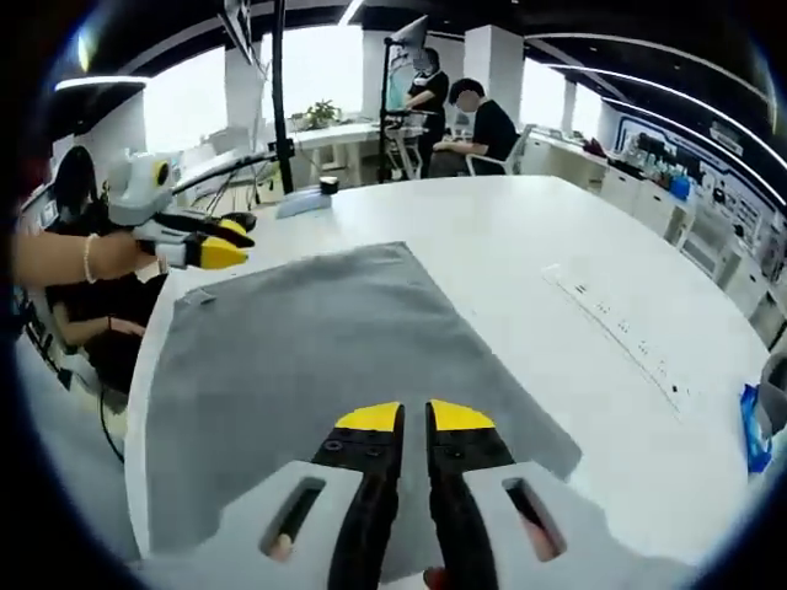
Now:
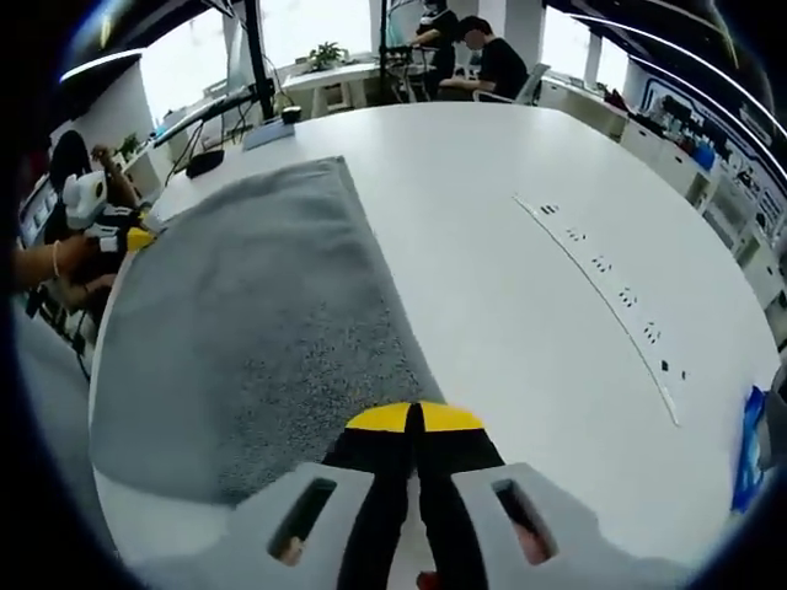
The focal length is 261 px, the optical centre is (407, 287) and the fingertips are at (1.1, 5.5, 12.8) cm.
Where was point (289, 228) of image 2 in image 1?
[385, 319]
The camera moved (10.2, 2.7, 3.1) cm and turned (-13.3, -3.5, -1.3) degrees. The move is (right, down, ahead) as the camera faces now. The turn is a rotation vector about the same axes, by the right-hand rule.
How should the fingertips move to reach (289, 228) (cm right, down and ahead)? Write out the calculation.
Match in image 1: (385, 319)
Lens distortion: too large to triangulate
Depth: about 22.2 cm
Right of the camera: about -11.0 cm
Down from the camera: about -5.6 cm
Offset = (right, down, depth) - fingertips = (-11.0, -5.6, 22.2) - (1.1, 5.5, 12.8) = (-12.1, -11.1, 9.4) cm
Would the fingertips close on that exact spot? no
